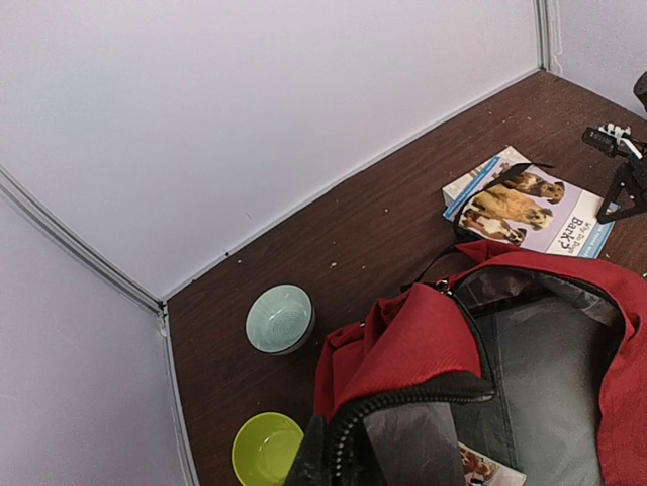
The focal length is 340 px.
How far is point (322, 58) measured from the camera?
54.8 centimetres

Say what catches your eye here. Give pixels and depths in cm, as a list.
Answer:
- pale bowl (279, 318): 52.9 cm

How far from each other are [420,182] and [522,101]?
0.35 m

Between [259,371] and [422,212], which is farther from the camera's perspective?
[422,212]

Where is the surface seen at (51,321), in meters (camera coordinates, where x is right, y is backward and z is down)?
(-0.444, -0.405, 0.108)

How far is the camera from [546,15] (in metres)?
0.61

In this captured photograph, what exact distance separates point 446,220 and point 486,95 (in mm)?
412

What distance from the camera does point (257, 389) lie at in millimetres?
493

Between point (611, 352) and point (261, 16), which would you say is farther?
point (261, 16)

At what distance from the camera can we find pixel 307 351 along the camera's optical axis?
49.9 cm

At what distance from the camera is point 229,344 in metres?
0.56

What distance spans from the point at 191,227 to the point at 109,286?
0.730 feet

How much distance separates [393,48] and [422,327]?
0.63m

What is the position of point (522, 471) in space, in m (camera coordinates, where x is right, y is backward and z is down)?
(0.183, -0.246, 0.210)

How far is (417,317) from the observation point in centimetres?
13.6

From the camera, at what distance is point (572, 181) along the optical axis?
486mm

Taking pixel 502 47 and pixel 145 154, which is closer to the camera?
pixel 145 154

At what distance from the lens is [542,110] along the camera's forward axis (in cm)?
61.2
